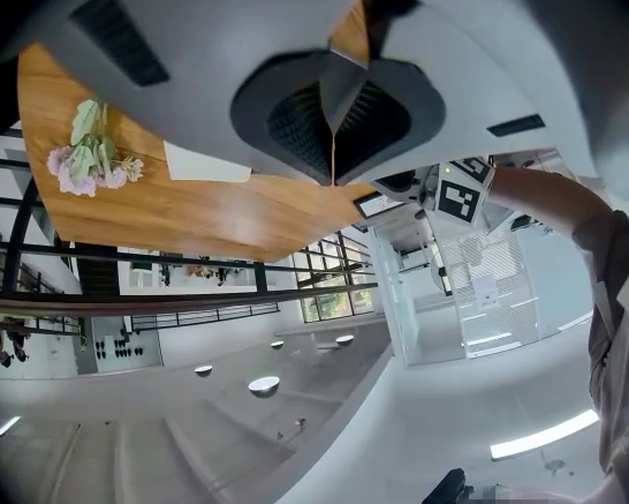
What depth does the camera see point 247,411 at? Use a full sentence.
In camera coordinates, point 247,411 has a depth of 3.33 m.
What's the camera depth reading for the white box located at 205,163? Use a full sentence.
Looking through the camera, the white box located at 205,163 is about 0.25 m away.
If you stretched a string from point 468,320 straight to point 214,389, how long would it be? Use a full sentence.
Between point 468,320 and point 214,389, the distance is 6.95 m.
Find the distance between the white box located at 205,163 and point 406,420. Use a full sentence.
The distance from the white box located at 205,163 to point 406,420 is 3.71 m.
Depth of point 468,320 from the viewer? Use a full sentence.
Point 468,320 lies at roughly 1.71 m from the camera.
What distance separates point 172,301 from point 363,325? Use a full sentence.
The 3D distance between point 172,301 and point 363,325 comes to 5.50 m.
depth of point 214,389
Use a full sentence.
The distance between the camera and point 214,389 comes out to 4.35 m.
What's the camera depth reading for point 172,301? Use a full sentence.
From the lens, point 172,301 is about 0.64 m away.
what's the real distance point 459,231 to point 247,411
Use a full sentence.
The direct distance between point 459,231 and point 247,411 works out to 5.92 m.
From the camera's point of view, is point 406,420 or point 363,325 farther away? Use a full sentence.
Of point 363,325 and point 406,420, the more distant from the viewpoint is point 363,325.
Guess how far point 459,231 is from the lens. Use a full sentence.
Point 459,231 sits 1.95 m from the camera.
